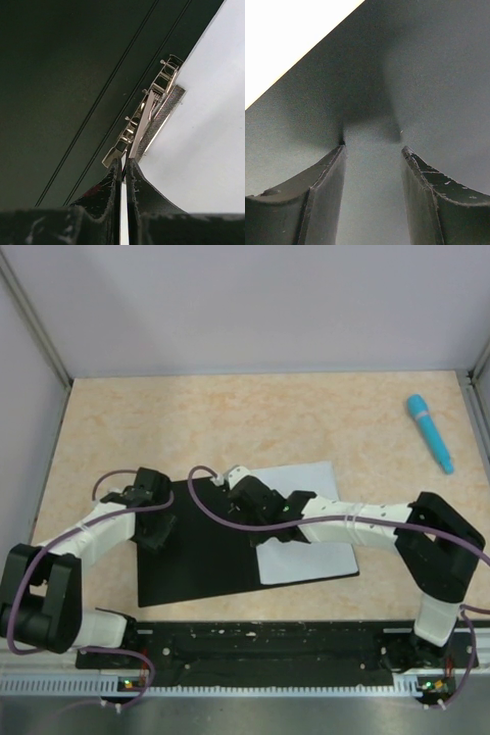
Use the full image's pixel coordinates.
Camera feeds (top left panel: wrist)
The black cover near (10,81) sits 0.106 metres from the gripper's fingertips.
